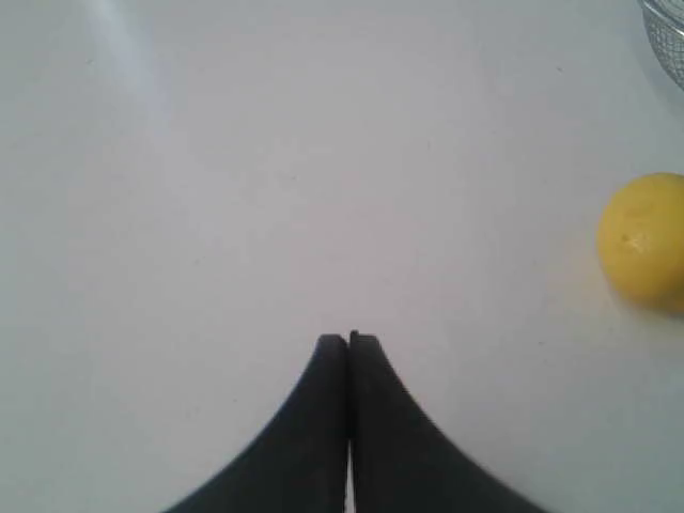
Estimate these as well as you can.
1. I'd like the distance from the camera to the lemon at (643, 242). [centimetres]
I'd estimate 21.0 cm.
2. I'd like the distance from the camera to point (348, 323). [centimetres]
I'd estimate 24.3 cm.
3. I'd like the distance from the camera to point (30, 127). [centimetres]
I'd estimate 36.7 cm.
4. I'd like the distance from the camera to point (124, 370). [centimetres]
I'd estimate 23.5 cm.
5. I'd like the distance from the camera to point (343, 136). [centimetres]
I'd estimate 33.6 cm.
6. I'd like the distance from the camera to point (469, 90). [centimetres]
I'd estimate 35.9 cm.
